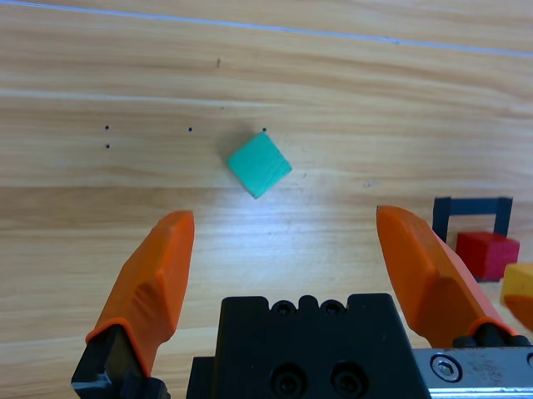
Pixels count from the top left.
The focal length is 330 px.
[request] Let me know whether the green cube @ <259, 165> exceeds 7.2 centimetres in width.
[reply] No.
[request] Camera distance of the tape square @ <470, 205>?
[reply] 36.2 centimetres.
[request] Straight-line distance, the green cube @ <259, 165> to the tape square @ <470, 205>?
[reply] Close to 25.4 centimetres.
